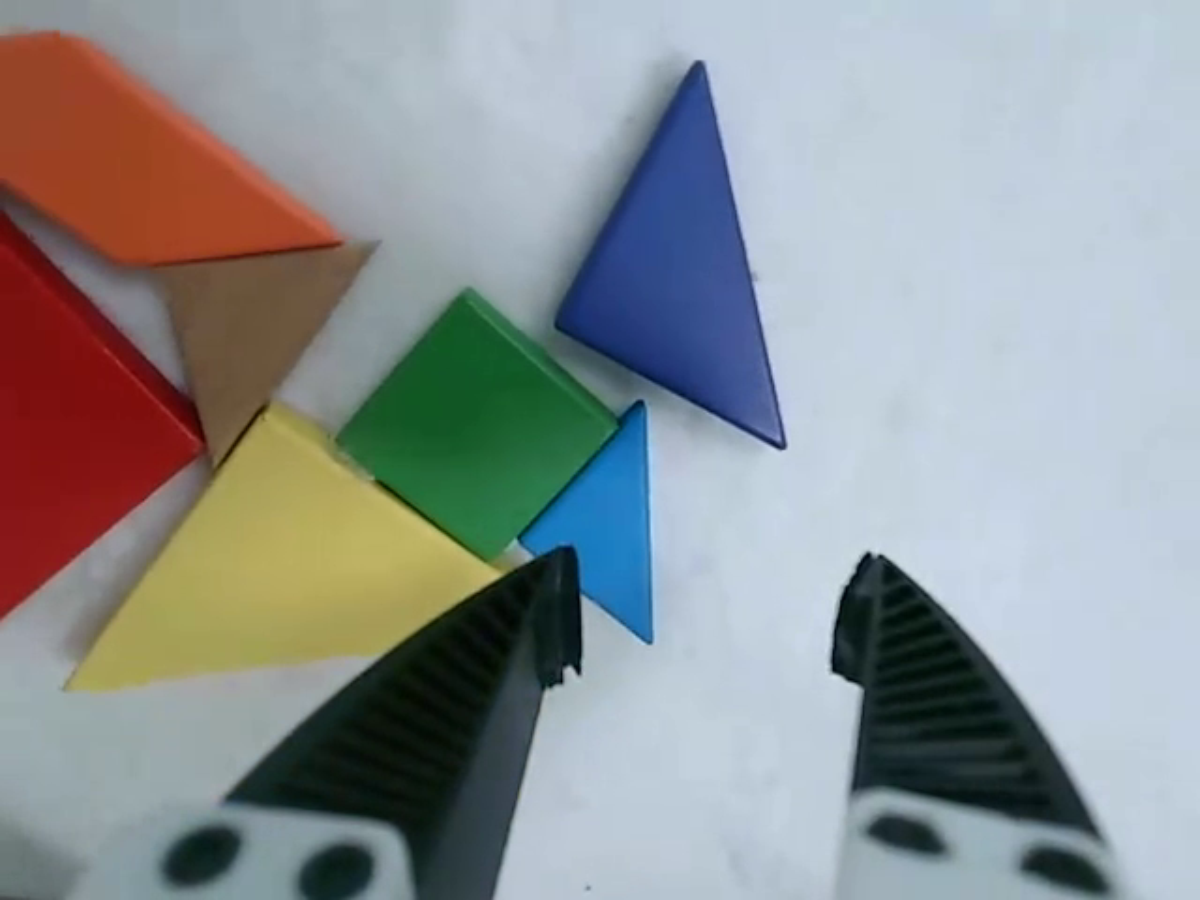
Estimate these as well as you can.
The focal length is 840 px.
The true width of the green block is 3.5 cm.
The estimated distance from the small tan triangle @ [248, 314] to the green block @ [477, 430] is 4.2 cm.
